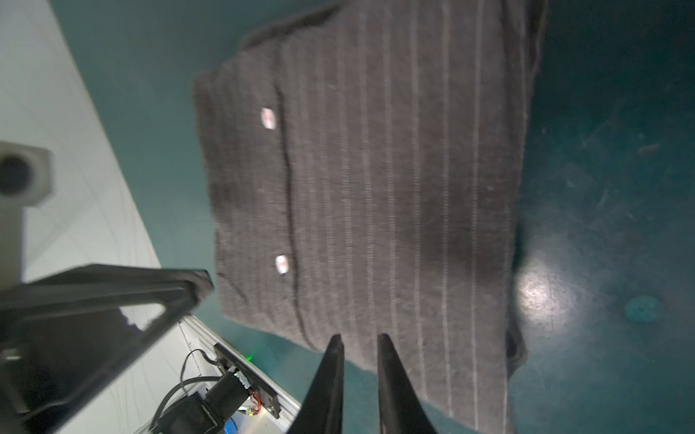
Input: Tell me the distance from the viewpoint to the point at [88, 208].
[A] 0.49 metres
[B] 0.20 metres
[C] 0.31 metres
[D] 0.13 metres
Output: A
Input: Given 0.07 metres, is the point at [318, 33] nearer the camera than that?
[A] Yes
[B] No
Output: B
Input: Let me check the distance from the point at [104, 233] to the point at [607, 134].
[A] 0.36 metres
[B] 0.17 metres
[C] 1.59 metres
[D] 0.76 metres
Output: D
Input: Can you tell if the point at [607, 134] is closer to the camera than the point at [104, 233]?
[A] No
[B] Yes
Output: B
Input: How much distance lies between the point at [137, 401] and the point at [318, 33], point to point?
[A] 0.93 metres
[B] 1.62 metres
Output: A
